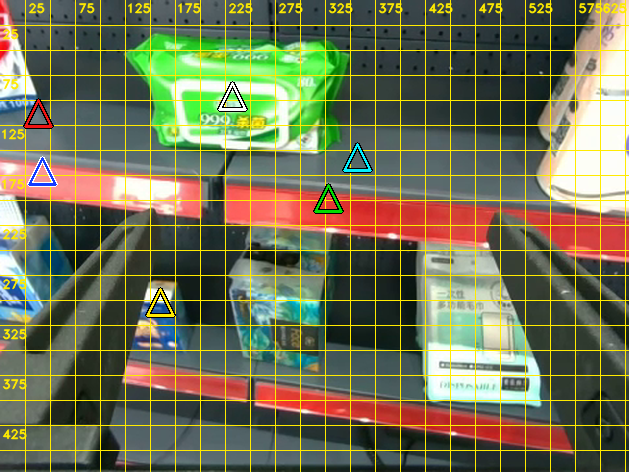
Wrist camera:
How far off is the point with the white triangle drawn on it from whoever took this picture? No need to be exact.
42cm
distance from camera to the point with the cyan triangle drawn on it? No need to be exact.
47cm
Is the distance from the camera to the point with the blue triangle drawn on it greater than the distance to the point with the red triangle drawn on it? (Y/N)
N
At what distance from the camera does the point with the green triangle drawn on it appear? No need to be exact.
43cm
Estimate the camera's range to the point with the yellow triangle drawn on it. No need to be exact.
62cm
